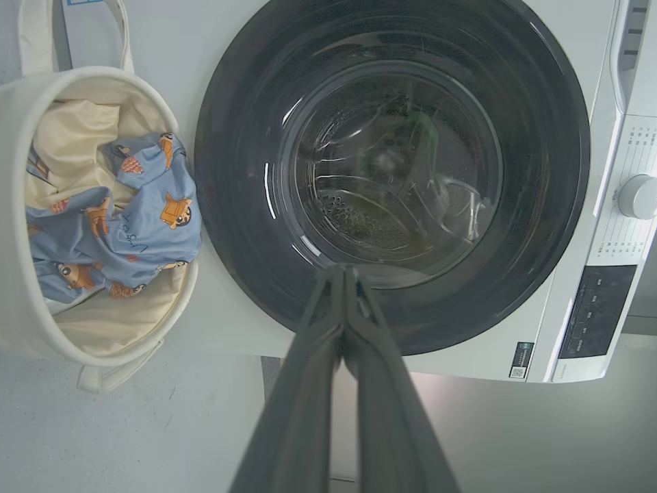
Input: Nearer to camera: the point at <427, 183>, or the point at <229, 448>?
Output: The point at <427, 183>.
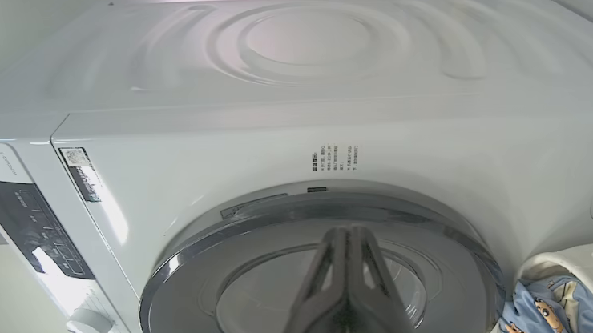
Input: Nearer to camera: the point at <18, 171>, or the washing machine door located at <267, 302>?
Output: The point at <18, 171>.
